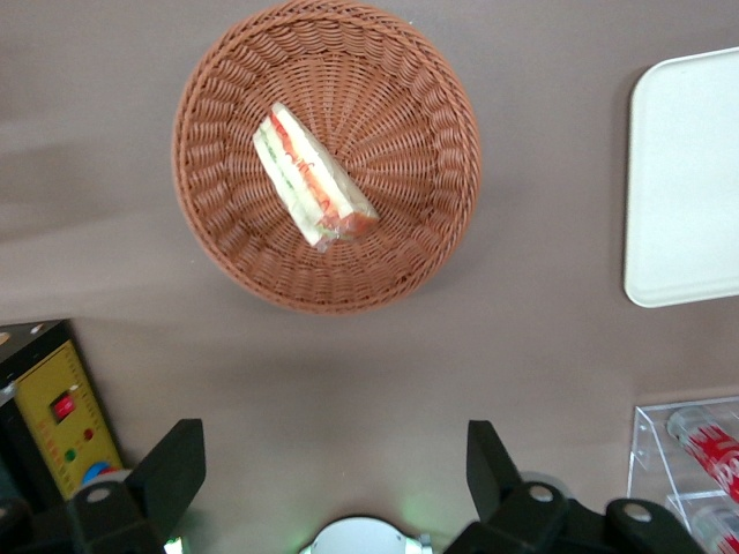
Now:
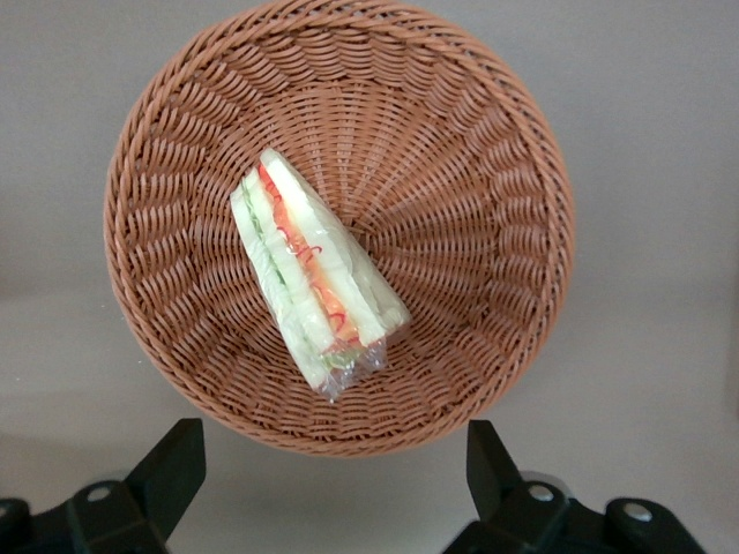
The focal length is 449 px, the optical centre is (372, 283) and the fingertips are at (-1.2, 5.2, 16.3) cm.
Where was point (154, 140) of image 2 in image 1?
[202, 99]
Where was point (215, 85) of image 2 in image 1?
[240, 61]
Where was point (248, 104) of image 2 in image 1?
[261, 72]
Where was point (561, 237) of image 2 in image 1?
[472, 154]
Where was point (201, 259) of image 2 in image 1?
[233, 183]
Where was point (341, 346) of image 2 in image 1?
[328, 221]
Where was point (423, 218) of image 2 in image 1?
[383, 147]
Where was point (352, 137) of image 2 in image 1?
[333, 92]
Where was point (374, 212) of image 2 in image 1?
[350, 144]
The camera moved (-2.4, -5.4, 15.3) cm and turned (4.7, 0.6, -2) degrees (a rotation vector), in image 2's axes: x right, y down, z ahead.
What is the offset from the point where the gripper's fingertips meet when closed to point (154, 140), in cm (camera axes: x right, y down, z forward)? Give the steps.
Same point in image 1: (202, 99)
Lens distortion: small
With the camera's turn undone = (202, 99) rotated by (-4.7, -0.6, 2) degrees = (208, 134)
Disparity in x = 208 − 154 = 54 px
Pixels from centre = 208 − 372 = -164 px
Depth = (focal length × move right − pixels from centre × move ahead) ÷ disparity = (449 × (-2.4) − (-164) × 15.3) ÷ 54 = (-1077.6 − (-2509.2)) ÷ 54 = 1431.6 ÷ 54 = 26.5 cm
Right of the camera = (x − centre x) × depth ÷ focal length = (154 − 372) × 26.5 ÷ 449 = -12.9 cm
Down from the camera = (y − centre y) × depth ÷ focal length = (140 − 283) × 26.5 ÷ 449 = -8.4 cm
Offset = (right, down, depth) − fingertips = (-12.9, -8.4, 26.5) − (-1.2, 5.2, 16.3) = (-11.7, -13.6, 10.2) cm
If I closed now, would that point be between the fingertips? no
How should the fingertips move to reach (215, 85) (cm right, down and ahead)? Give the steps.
Same point in image 1: (240, 61)
Lens distortion: small
With the camera's turn undone = (240, 61) rotated by (-4.7, -0.6, 2) degrees = (247, 100)
Disparity in x = 247 − 215 = 32 px
Pixels from centre = 247 − 372 = -125 px
Depth = (focal length × move right − pixels from centre × move ahead) ÷ disparity = (449 × (-2.4) − (-125) × 15.3) ÷ 32 = (-1077.6 − (-1912.5)) ÷ 32 = 834.9 ÷ 32 = 26.1 cm
Right of the camera = (x − centre x) × depth ÷ focal length = (215 − 372) × 26.1 ÷ 449 = -9.1 cm
Down from the camera = (y − centre y) × depth ÷ focal length = (85 − 283) × 26.1 ÷ 449 = -11.5 cm
Offset = (right, down, depth) − fingertips = (-9.1, -11.5, 26.1) − (-1.2, 5.2, 16.3) = (-7.9, -16.7, 9.8) cm
If I closed now, would that point be between the fingertips? no
